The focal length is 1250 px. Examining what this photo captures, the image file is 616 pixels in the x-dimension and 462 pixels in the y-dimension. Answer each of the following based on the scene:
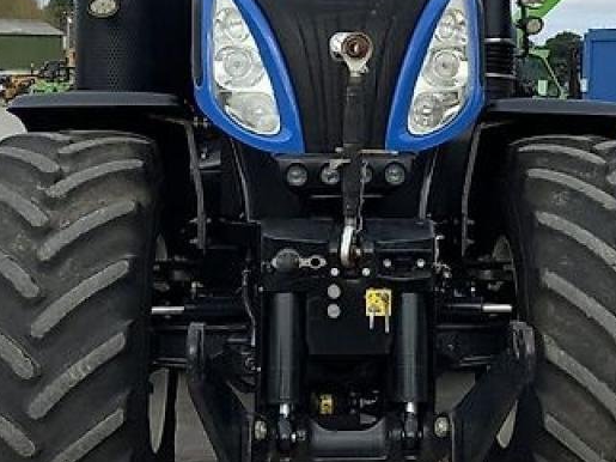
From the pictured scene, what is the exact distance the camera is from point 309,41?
344 cm

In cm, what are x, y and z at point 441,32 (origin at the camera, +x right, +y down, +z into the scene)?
(38, -56, 349)

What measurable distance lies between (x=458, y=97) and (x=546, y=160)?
0.40 metres

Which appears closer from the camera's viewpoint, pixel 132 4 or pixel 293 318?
pixel 293 318

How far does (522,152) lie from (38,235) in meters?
1.45

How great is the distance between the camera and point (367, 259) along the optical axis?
332 centimetres

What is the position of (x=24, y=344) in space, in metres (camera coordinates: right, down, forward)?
(-0.74, 0.29, 3.37)

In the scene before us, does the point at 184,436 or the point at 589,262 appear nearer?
the point at 589,262

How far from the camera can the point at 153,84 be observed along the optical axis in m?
4.86

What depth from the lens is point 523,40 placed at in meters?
5.76

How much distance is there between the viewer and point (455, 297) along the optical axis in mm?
3899

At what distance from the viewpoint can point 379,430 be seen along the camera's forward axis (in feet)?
11.0

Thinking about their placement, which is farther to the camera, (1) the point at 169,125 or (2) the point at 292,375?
(1) the point at 169,125

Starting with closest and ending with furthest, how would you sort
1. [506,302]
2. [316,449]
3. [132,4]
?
[316,449] → [506,302] → [132,4]

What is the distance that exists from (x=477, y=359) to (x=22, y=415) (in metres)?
1.29

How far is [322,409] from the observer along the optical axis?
348 cm

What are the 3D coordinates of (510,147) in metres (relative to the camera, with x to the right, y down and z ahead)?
(0.65, -0.26, 3.94)

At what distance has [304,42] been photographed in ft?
11.3

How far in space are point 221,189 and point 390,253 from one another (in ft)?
2.91

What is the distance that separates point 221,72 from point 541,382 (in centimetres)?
124

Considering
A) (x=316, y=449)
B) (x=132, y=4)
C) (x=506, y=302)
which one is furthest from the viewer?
(x=132, y=4)

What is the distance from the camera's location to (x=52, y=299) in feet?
11.1

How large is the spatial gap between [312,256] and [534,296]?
67 centimetres
